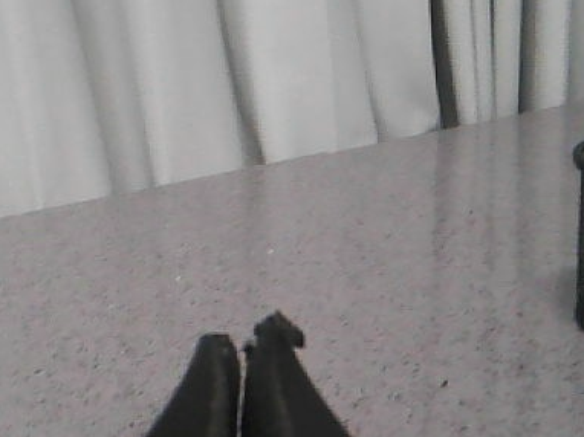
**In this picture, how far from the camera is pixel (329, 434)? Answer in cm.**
8.6 centimeters.

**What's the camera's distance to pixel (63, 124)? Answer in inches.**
25.1 inches.

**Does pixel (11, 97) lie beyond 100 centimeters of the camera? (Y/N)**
N.

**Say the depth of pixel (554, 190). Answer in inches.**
24.9 inches.

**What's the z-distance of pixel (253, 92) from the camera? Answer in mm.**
732 millimeters.

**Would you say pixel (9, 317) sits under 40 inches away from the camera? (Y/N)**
Y.

